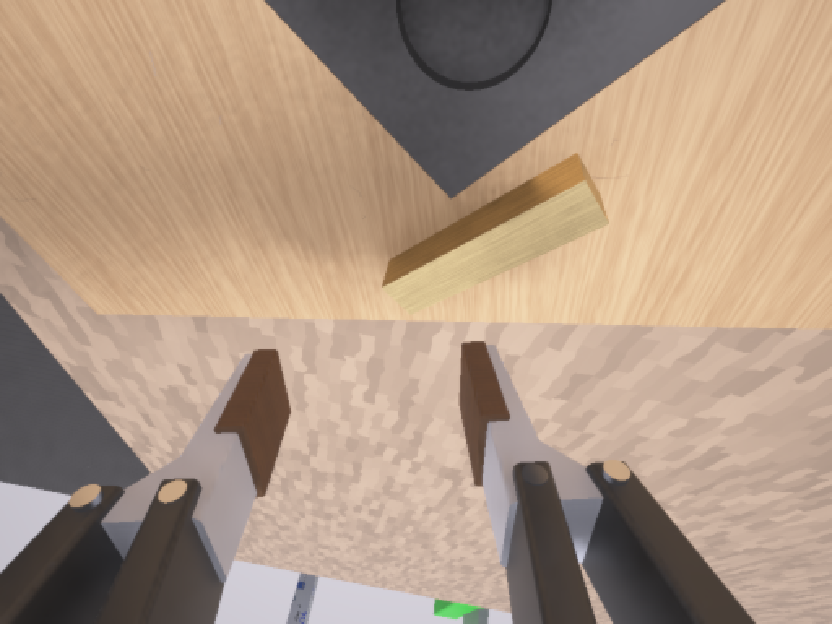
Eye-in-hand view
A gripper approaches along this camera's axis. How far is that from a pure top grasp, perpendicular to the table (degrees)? 48
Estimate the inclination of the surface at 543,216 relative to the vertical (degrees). 90
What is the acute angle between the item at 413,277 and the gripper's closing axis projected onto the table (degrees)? 39
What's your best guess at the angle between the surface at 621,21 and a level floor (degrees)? 0
